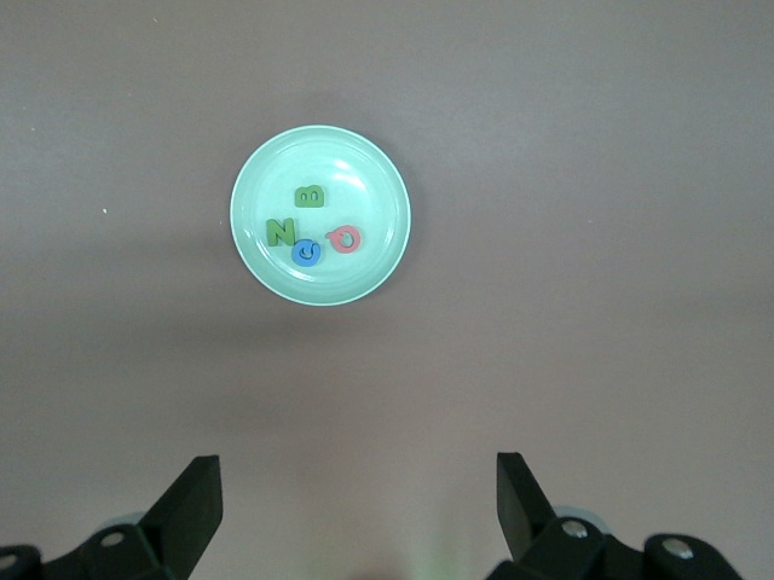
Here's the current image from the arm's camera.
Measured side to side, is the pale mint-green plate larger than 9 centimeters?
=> yes
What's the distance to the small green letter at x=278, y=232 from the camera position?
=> around 53 centimeters
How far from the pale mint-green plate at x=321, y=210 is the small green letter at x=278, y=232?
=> around 5 centimeters
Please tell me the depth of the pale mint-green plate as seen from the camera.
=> around 53 centimeters
